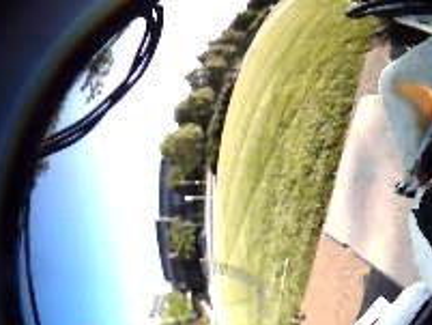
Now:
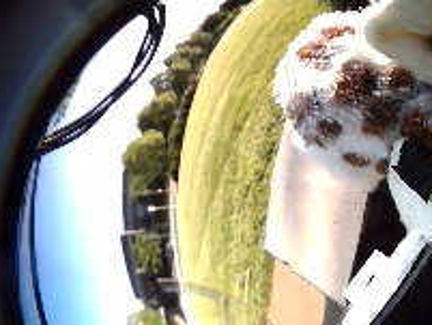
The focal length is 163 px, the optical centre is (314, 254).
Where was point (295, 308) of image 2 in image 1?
[331, 299]
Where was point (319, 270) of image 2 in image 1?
[378, 252]
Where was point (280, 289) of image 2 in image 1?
[318, 279]
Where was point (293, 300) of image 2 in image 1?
[330, 291]
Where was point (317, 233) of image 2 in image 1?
[380, 218]
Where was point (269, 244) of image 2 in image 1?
[329, 228]
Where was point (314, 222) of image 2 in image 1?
[379, 209]
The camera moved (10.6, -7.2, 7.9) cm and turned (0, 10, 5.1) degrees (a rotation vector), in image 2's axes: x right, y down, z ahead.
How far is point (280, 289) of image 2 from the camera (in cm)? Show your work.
In image 1: (318, 279)
Lens distortion: small
Without the rotation = (318, 279) rotated by (0, -10, -5.1) degrees = (292, 280)
Disparity in x = 292 − 280 = 12 px
Pixels from centre = 292 − 314 = -22 px
Depth = (focal length × move right − pixels from centre × move ahead) ÷ disparity = (163 × 10.6 − (-22) × 7.9) ÷ 12 = (1727.8 − (-173.8)) ÷ 12 = 1901.6 ÷ 12 = 158.5 cm
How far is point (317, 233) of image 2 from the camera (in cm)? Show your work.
In image 1: (380, 218)
Lens distortion: too large to triangulate
Depth by eye ≈ 44.5 cm
